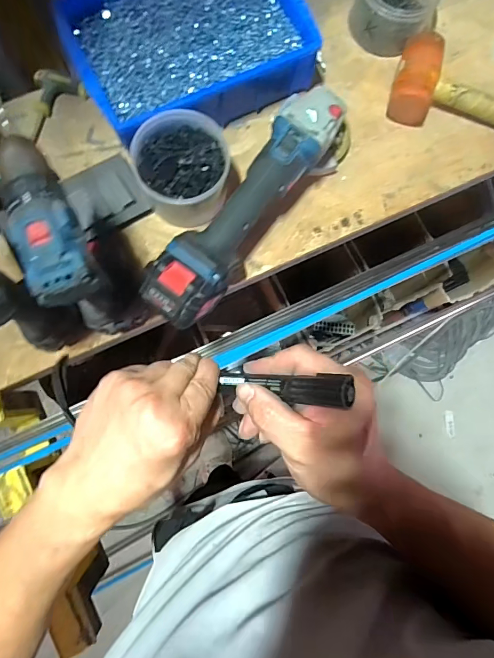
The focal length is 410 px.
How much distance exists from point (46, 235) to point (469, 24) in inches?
28.55

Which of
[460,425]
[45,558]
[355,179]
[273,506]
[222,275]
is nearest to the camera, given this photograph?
[45,558]

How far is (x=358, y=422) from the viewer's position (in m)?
0.27

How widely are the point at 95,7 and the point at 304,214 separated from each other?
379 millimetres

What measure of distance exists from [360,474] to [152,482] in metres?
0.14

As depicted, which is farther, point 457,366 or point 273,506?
point 457,366

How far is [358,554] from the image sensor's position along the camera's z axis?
1.045 ft

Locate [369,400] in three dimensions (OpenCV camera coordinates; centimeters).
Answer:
(8.4, 4.9, 27.8)

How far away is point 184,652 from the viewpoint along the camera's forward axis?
259 millimetres

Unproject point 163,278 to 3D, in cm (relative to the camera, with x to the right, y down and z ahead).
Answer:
(-8.9, -5.3, 43.0)

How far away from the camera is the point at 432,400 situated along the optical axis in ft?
4.78

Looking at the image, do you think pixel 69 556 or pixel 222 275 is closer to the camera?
pixel 69 556

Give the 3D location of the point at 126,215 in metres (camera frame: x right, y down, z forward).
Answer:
(-0.160, -0.151, 0.539)

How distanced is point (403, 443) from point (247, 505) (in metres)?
1.19

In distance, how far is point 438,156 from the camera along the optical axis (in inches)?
23.10

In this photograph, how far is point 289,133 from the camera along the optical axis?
1.572 feet

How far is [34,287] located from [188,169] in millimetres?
262

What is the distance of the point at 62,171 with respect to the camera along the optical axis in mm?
558

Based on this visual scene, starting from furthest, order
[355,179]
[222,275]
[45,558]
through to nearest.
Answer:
[355,179], [222,275], [45,558]

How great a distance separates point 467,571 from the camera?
0.29 m

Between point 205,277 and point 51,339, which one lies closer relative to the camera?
point 205,277

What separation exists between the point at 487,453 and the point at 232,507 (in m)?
1.34

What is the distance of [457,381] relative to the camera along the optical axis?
1.47m
